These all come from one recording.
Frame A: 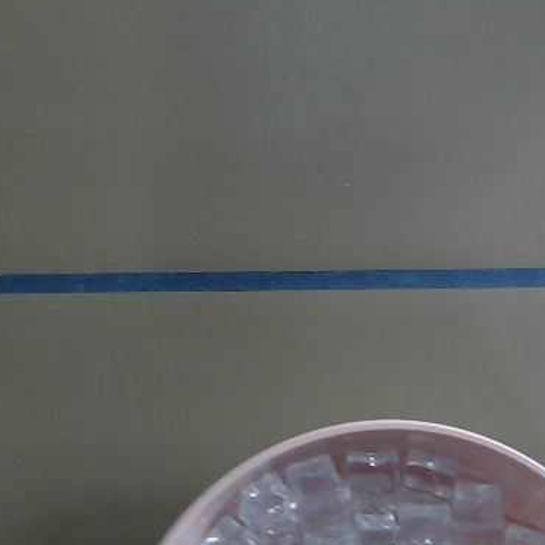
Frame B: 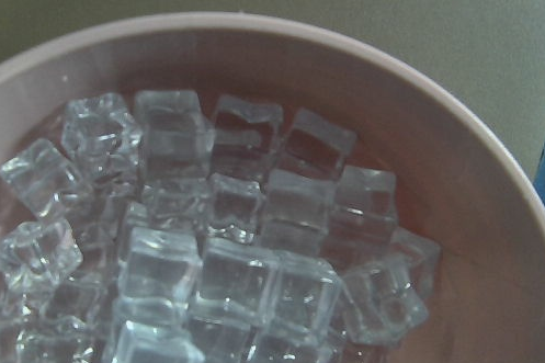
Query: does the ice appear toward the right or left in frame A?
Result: Right.
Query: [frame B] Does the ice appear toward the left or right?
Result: Left.
